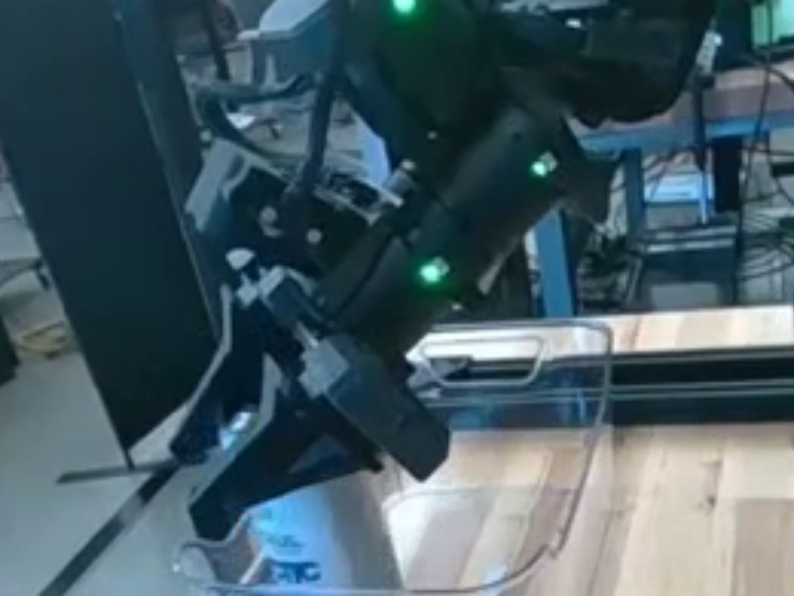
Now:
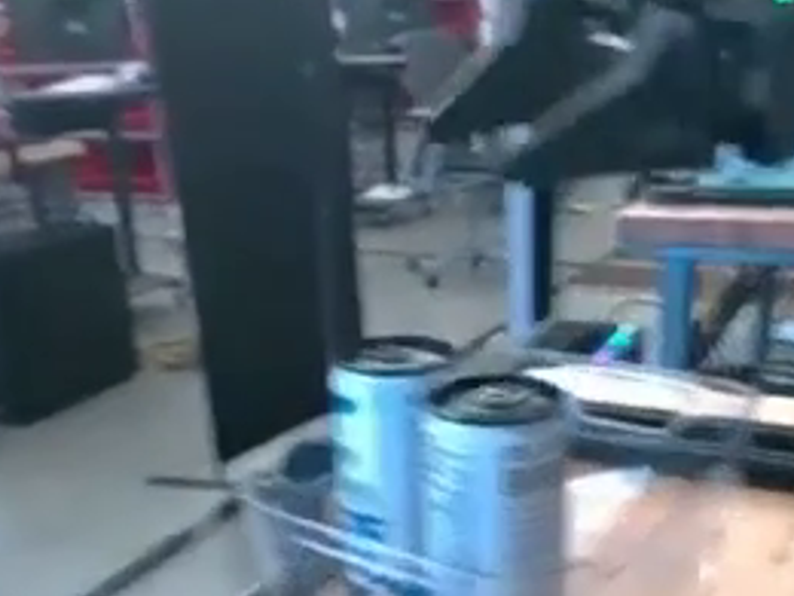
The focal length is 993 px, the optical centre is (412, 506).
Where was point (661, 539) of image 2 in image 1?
[584, 506]
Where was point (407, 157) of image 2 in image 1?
[244, 79]
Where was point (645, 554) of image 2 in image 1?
[573, 527]
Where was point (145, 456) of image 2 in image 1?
[49, 455]
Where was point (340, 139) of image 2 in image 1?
[170, 82]
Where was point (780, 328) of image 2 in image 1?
[652, 189]
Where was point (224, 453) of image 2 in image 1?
[126, 440]
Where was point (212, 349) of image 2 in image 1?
[89, 335]
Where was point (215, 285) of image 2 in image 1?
[76, 268]
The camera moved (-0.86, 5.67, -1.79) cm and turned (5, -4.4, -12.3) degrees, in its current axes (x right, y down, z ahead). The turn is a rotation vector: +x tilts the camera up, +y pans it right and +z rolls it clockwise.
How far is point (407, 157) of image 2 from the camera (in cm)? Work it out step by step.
Match in image 1: (244, 79)
Lens distortion: small
With the camera's turn undone = (244, 79) rotated by (-5, 4.4, 12.3) degrees = (407, 163)
Shift in y = 163 - 157 = 6 px, too small to triangulate
Depth ≈ 508.8 cm
